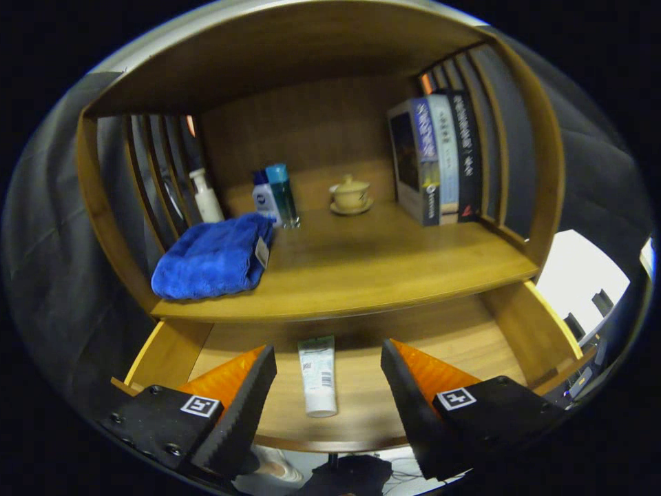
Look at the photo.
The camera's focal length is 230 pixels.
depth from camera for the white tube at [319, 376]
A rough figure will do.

0.24 metres.

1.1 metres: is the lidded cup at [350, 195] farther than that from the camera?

No.

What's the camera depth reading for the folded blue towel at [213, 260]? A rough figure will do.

0.27 metres.

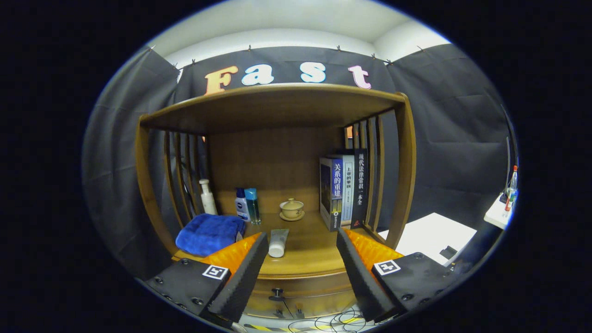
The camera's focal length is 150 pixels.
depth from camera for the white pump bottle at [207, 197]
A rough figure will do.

0.46 metres.

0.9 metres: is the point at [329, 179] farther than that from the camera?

No.

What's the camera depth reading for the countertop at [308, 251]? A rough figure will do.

0.34 metres.

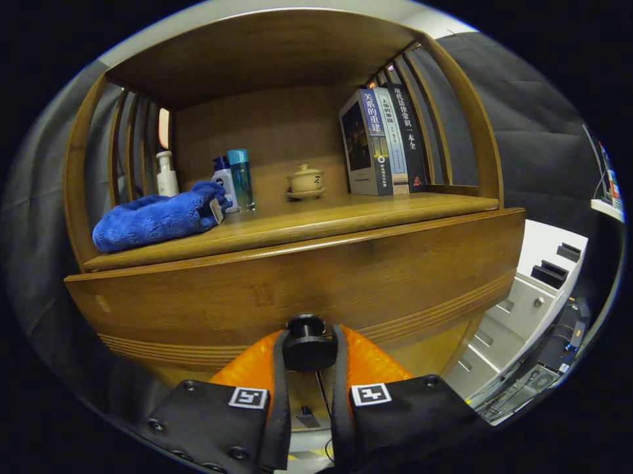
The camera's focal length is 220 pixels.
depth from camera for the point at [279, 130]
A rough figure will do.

0.49 metres.

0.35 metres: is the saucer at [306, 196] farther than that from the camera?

Yes.

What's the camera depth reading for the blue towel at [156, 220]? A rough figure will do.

0.19 metres.

